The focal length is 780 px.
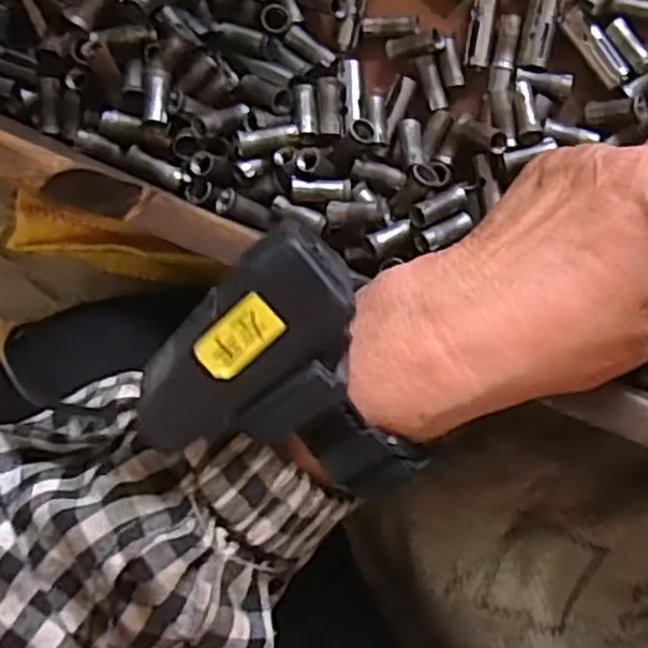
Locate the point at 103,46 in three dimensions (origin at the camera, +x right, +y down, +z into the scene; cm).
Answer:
(-8.9, -11.6, 33.4)

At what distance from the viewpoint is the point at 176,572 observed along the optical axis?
245mm

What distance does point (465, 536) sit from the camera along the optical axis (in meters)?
0.343

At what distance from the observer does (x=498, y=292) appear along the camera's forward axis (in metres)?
0.236

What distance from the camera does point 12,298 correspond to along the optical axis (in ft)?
1.493

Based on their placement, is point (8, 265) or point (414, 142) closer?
point (414, 142)

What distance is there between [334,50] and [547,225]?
6.04 inches

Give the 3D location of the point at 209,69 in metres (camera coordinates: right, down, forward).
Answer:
(-0.047, -0.110, 0.338)

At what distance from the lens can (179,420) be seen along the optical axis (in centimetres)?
22.9

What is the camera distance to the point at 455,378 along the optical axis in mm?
235

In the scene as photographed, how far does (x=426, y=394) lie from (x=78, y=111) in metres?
0.220

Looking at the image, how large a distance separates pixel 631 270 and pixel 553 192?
40mm

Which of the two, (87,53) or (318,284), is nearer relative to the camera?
(318,284)

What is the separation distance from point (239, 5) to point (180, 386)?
0.640 feet

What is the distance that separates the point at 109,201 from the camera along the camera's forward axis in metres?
0.313

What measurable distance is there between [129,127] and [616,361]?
21.6 cm

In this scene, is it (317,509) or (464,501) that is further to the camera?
(464,501)

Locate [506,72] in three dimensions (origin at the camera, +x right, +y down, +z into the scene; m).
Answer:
(0.079, -0.109, 0.320)

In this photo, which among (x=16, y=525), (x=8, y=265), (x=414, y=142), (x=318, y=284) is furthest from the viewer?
(x=8, y=265)

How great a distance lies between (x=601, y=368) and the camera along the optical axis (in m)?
0.241

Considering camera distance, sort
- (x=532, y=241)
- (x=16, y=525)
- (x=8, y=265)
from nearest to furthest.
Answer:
(x=532, y=241) < (x=16, y=525) < (x=8, y=265)

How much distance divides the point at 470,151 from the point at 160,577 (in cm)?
20.0

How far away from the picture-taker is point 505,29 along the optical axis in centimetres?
32.0
